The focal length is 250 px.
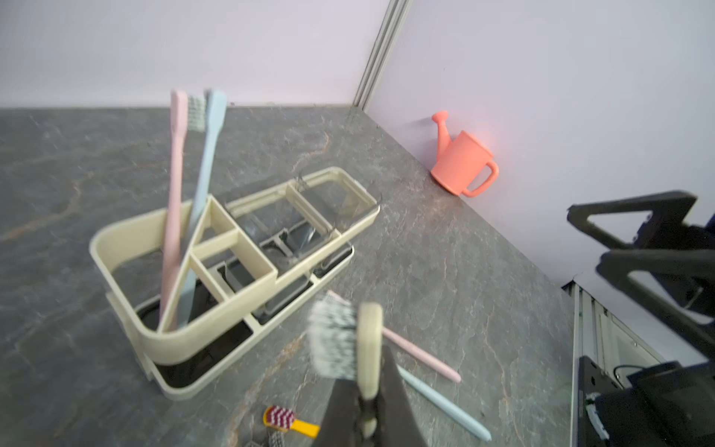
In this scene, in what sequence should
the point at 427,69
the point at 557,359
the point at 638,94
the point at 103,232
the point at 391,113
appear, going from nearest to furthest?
1. the point at 103,232
2. the point at 557,359
3. the point at 638,94
4. the point at 427,69
5. the point at 391,113

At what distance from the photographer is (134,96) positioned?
0.40 m

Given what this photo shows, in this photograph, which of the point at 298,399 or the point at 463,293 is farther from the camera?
the point at 463,293

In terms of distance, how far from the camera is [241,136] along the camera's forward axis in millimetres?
434

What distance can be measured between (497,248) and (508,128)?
0.26m

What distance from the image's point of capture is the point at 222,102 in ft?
0.54

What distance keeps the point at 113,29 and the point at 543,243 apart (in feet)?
2.86

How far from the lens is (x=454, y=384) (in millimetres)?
296

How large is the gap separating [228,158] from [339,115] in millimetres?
346

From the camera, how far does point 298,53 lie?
21.66 inches

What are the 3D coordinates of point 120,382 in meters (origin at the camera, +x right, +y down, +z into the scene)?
(-0.180, 0.113, 0.187)

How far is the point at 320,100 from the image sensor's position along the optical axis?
2.249 ft

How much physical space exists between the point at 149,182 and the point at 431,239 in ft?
1.40

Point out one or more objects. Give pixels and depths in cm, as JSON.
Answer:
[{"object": "blue toothbrush", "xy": [205, 174], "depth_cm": 17.4}, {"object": "pink toothbrush", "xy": [175, 193], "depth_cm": 16.3}]

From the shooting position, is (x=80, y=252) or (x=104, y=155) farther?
(x=104, y=155)

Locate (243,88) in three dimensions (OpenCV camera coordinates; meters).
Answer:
(-0.241, -0.252, 0.514)

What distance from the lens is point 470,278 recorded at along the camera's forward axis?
43.7 cm

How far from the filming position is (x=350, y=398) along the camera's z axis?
0.07m
